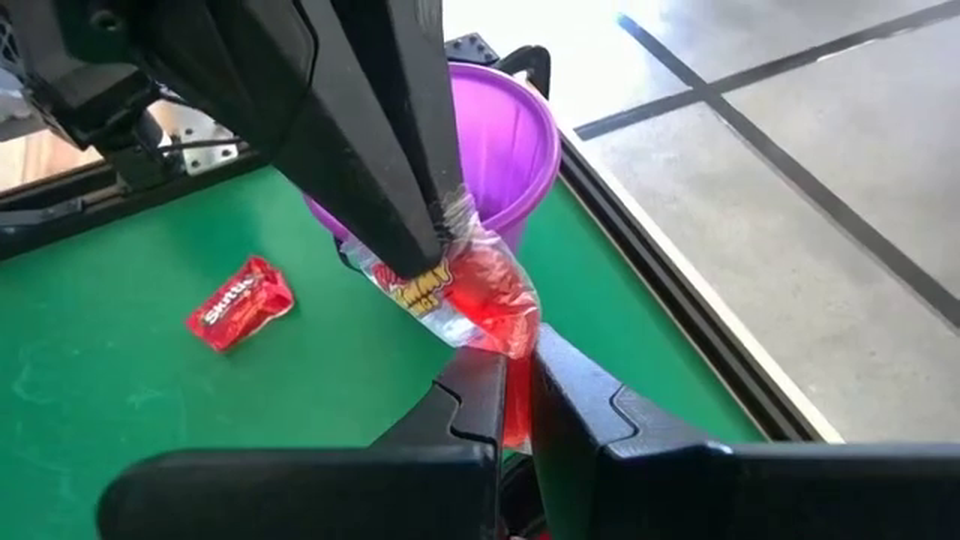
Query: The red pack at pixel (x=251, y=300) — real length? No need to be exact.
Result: 3 in.
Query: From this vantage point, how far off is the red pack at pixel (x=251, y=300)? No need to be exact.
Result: 16 in.
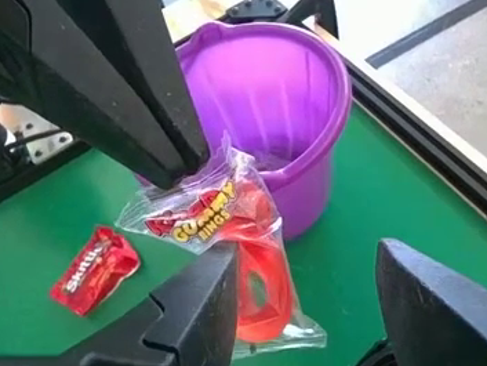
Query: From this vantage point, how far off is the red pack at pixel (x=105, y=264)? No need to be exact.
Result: 16 in.
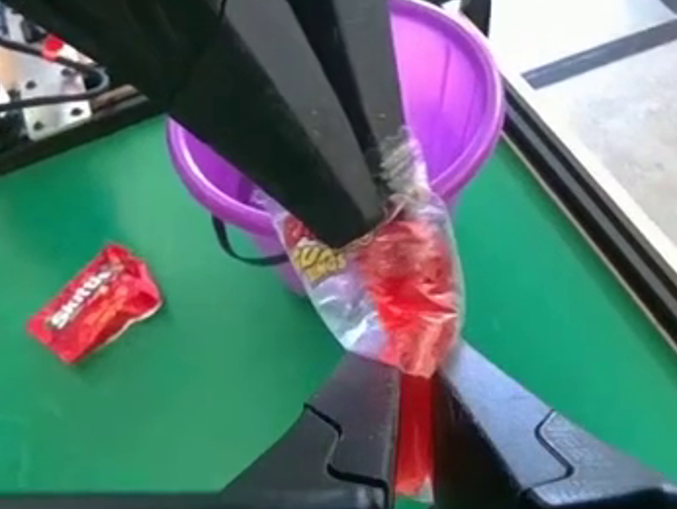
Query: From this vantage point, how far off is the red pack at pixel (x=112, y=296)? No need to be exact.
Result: 16 in.
